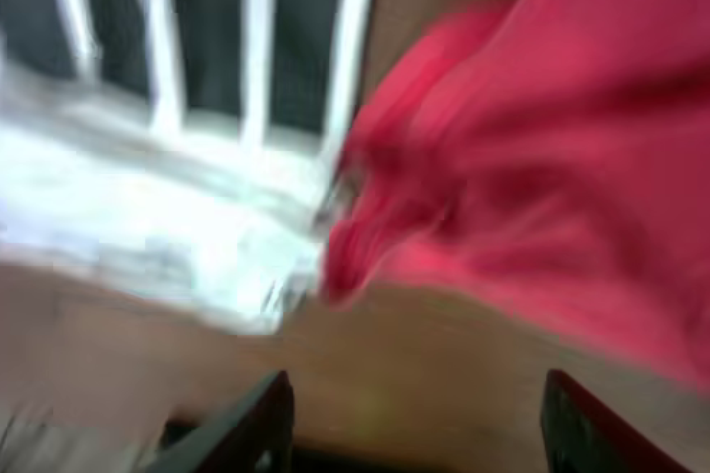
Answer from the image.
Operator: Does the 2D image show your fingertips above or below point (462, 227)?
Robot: Below
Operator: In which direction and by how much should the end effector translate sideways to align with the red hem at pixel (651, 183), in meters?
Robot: 0.091 meters to the right
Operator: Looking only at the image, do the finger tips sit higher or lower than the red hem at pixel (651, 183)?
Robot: Lower
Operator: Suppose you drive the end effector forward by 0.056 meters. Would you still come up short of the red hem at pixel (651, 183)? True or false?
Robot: True
